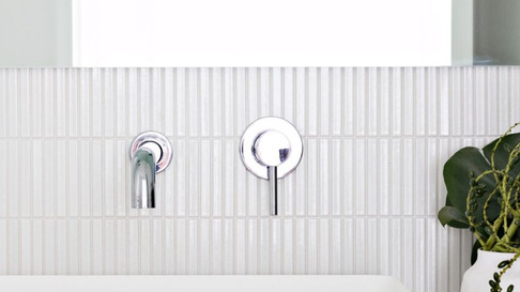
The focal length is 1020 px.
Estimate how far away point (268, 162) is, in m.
1.481
